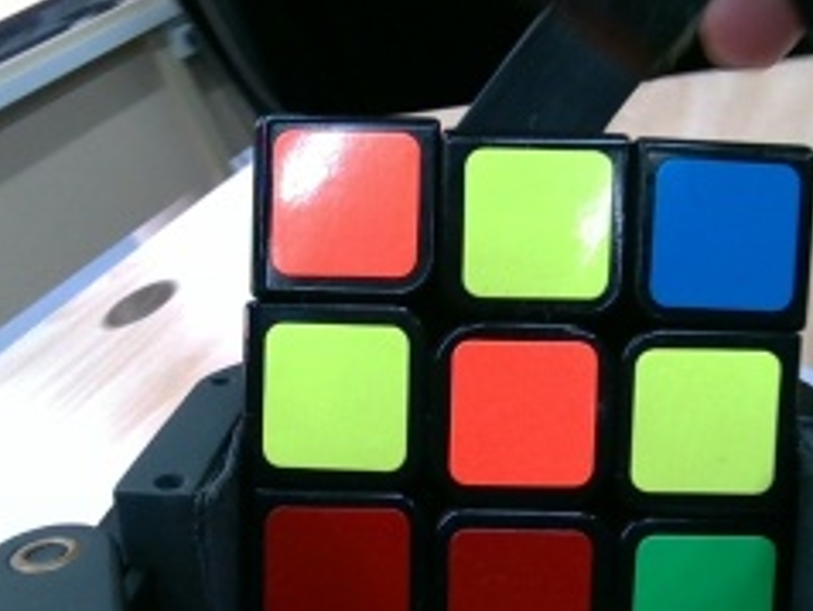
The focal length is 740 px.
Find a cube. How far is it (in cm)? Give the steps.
Pixel: (524, 411)
Opposite edges: (449, 413), (596, 413)
Size in the image = 596 - 449 = 147 px
True size ≈ 1.6 cm
Distance from the camera = focal length · true size / size in the image = 740 · 1.6 / 147 = 8.1 cm
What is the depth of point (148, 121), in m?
1.712
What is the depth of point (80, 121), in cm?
157.9
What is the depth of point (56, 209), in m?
1.556
